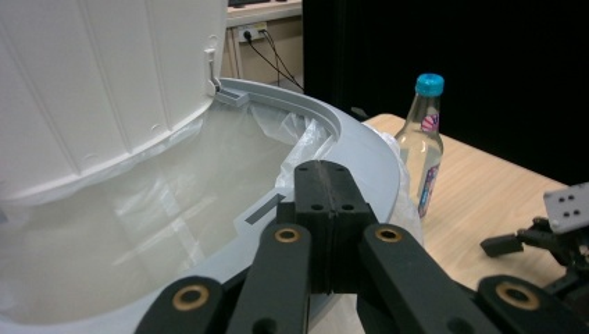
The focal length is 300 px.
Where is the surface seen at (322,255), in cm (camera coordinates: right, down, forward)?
(0.8, 2.4, 8.3)

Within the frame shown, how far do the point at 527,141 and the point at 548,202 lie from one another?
79.6cm

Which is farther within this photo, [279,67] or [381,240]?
[279,67]

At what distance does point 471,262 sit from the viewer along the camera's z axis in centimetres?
38.5

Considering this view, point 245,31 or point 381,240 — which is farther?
point 245,31

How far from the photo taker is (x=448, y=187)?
1.665 feet

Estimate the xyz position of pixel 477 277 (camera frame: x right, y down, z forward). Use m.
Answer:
(0.224, 0.135, 0.367)

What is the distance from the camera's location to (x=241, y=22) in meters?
1.660

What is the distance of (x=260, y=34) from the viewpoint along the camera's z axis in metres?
1.758

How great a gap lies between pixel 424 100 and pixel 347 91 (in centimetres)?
119.3

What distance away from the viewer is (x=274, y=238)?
70 mm

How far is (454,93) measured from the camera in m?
1.041

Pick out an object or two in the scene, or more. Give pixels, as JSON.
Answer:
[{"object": "clear plastic bag", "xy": [140, 230]}]

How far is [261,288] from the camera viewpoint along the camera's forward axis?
5.5 cm

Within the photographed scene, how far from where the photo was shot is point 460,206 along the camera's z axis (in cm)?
46.8

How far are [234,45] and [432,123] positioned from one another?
1.574m

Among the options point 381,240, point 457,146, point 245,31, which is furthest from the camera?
point 245,31

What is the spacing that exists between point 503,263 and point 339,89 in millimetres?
1235
